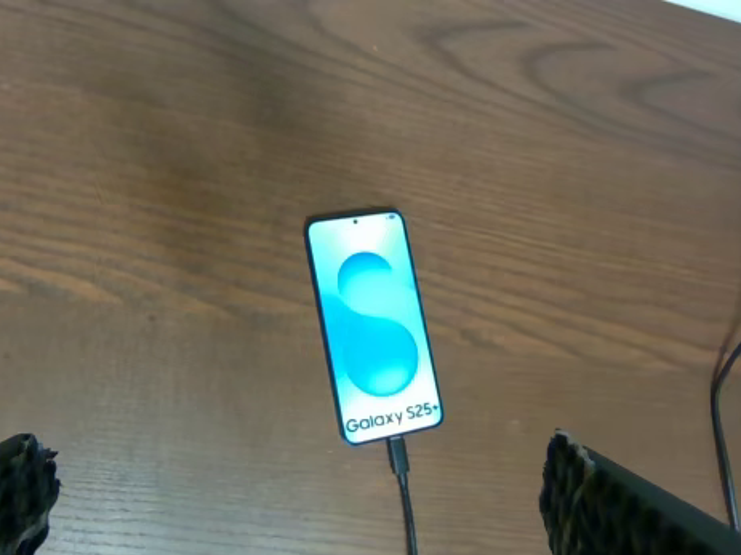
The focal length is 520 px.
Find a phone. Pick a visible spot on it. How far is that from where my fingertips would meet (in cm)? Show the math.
Where the fingertips would meet: pixel (298, 472), depth: about 9.5 cm
Phone: pixel (357, 245), depth: about 37.0 cm
Forward = object depth - fingertip depth = 37.0 - 9.5 = 27.5 cm
Right of the fingertips: about 3.9 cm
Down from the fingertips: about -6.4 cm
Distance = sqrt(forward^2 + right^2 + down^2) = sqrt(27.5^2 + 3.9^2 + (-6.4)^2) = 28.5 cm
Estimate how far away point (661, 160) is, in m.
0.458
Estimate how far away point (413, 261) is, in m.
0.388
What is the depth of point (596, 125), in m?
0.447
